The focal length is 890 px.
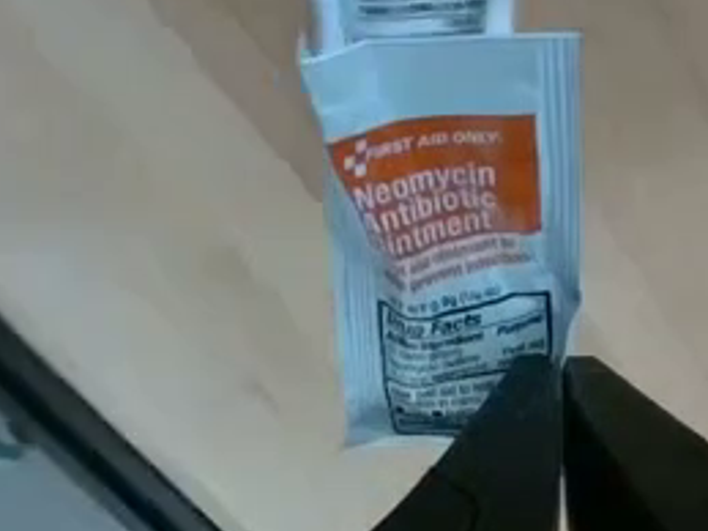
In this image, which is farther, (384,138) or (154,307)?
(154,307)

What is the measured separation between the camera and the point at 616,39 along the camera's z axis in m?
0.115

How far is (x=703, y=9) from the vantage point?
11.0cm

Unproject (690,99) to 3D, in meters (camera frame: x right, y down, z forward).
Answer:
(0.046, -0.023, 0.116)

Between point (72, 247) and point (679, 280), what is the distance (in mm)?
103

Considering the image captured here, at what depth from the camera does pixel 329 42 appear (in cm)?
11.6

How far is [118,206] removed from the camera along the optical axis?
155mm

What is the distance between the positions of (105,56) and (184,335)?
0.052 metres

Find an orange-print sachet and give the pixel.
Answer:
[438, 231]

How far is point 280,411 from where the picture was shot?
170mm

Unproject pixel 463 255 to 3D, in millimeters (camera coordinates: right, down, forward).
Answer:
(14, -1, 111)

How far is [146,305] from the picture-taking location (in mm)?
165

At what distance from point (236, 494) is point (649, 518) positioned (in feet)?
0.430

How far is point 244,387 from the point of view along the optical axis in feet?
0.555

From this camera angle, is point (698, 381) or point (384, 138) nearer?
point (384, 138)

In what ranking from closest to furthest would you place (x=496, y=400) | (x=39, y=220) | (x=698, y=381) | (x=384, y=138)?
(x=496, y=400) → (x=384, y=138) → (x=698, y=381) → (x=39, y=220)

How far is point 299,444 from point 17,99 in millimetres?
77

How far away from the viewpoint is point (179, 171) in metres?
0.147
